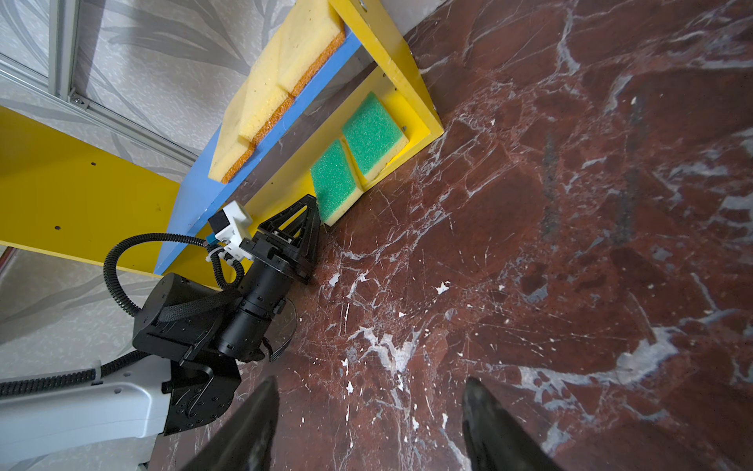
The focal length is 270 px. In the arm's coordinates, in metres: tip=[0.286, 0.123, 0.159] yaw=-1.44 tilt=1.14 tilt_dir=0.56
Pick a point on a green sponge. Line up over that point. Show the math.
Green sponge: at (375, 138)
Spot straight below the gripper: (502, 388)
Offset right in the image ≈ -0.079 m
Offset up in the image ≈ 0.267 m
Image right, in the arm's axes = (cos(yaw), sin(yaw)) = (cos(-1.44), sin(-1.44)) = (0.130, -0.991)
Image up, in the arm's axes = (-sin(yaw), cos(yaw)) = (0.991, 0.130)
Move = offset right × image right + offset up × image up = -0.079 × (0.130, -0.991) + 0.267 × (0.991, 0.130) = (0.254, 0.113) m
New position = tip + move = (0.286, 0.123) + (0.254, 0.113) = (0.540, 0.236) m
Length of the move = √(0.254² + 0.113²) = 0.278 m
Lined up before the move (within 0.02 m)? 0.278 ≥ 0.02, so no
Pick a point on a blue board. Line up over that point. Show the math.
Blue board: at (202, 193)
Spot straight below the gripper: (502, 388)
Offset right in the image ≈ -0.326 m
Offset up in the image ≈ 0.249 m
Image right, in the arm's axes = (cos(yaw), sin(yaw)) = (cos(-1.44), sin(-1.44)) = (0.130, -0.991)
Image up, in the arm's axes = (-sin(yaw), cos(yaw)) = (0.991, 0.130)
Move = offset right × image right + offset up × image up = -0.326 × (0.130, -0.991) + 0.249 × (0.991, 0.130) = (0.204, 0.355) m
New position = tip + move = (0.286, 0.123) + (0.204, 0.355) = (0.490, 0.478) m
Length of the move = √(0.204² + 0.355²) = 0.409 m
Lined up before the move (within 0.02 m)? 0.409 ≥ 0.02, so no
